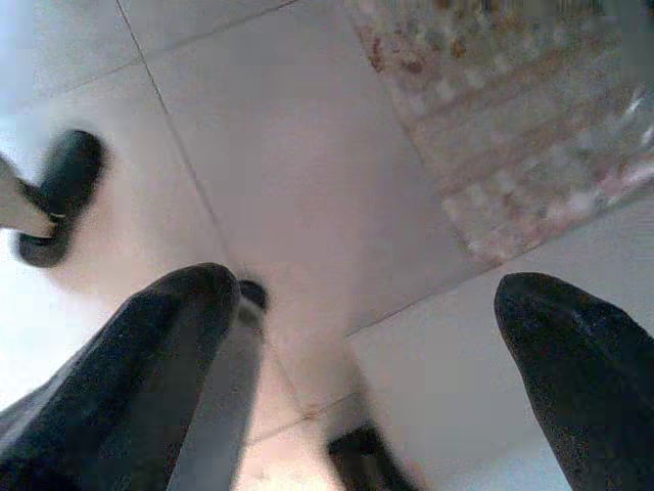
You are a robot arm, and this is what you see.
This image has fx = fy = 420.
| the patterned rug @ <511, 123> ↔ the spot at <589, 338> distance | 65.9 centimeters |
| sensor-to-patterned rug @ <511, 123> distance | 64.6 centimeters |
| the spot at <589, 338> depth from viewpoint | 6.9 centimeters |
